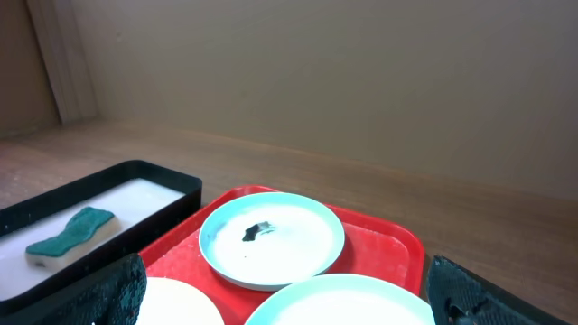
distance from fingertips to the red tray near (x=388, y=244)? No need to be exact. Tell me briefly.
13 inches away.
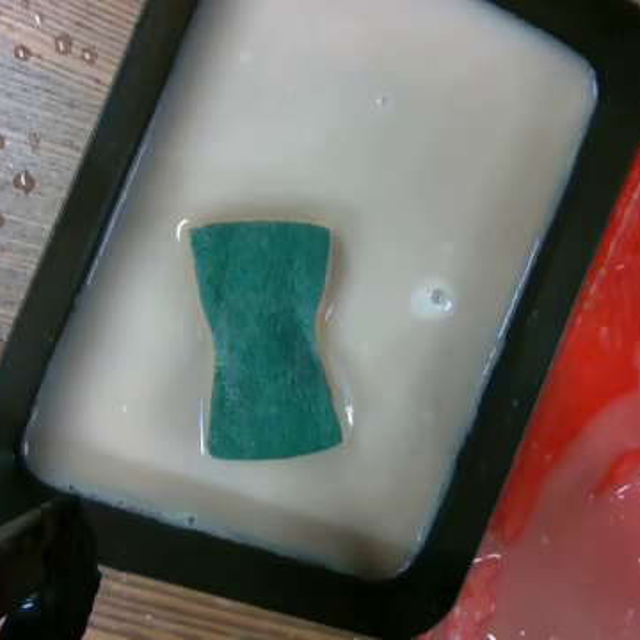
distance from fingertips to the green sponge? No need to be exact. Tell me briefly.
6 inches away.
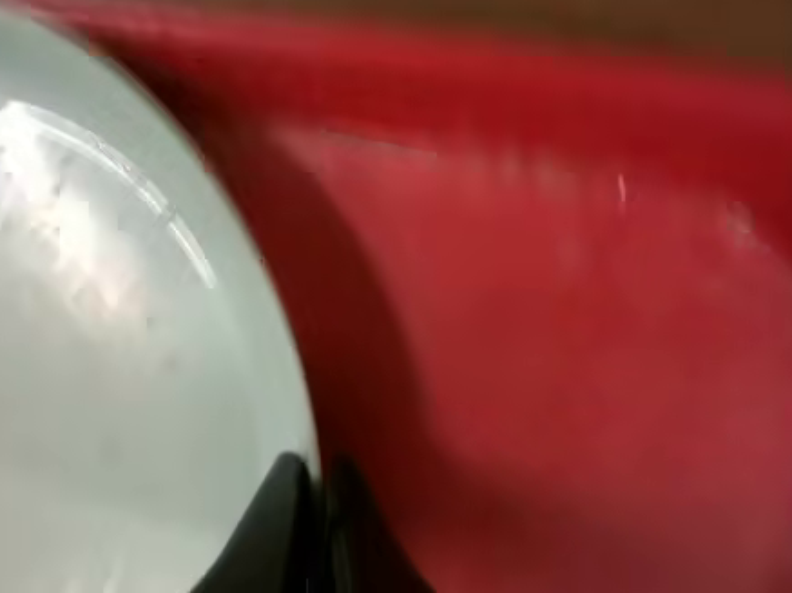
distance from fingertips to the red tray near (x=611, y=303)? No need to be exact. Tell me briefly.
2 inches away.
